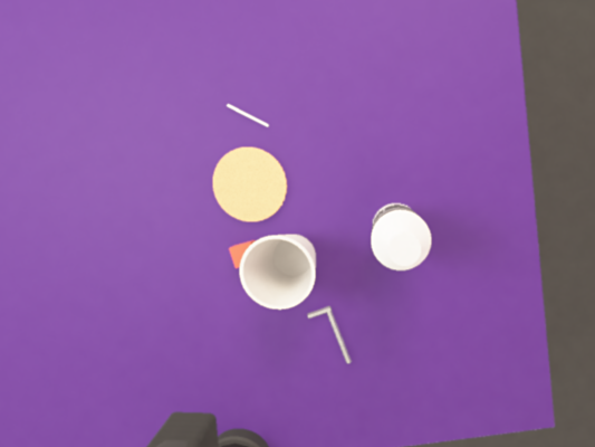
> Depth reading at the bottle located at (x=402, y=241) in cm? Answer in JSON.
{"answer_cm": 33.8}
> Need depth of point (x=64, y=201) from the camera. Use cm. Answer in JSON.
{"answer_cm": 57.0}
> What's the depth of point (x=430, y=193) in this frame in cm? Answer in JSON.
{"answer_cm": 46.9}
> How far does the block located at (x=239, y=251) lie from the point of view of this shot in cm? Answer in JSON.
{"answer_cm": 51.0}
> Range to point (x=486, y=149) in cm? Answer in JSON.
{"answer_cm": 44.8}
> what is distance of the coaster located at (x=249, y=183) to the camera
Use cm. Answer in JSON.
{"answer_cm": 51.1}
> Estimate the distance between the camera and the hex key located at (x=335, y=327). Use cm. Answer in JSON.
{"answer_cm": 51.1}
